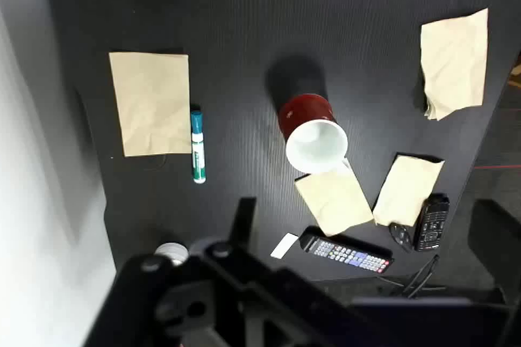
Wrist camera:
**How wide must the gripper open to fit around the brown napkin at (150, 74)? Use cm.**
10.6 centimetres

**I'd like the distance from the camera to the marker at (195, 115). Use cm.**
60.7 centimetres

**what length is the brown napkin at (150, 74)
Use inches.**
6.4 inches

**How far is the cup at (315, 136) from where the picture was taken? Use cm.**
67.0 centimetres

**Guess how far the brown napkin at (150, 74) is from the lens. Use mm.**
579 millimetres

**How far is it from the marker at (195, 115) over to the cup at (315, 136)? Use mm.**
200 millimetres

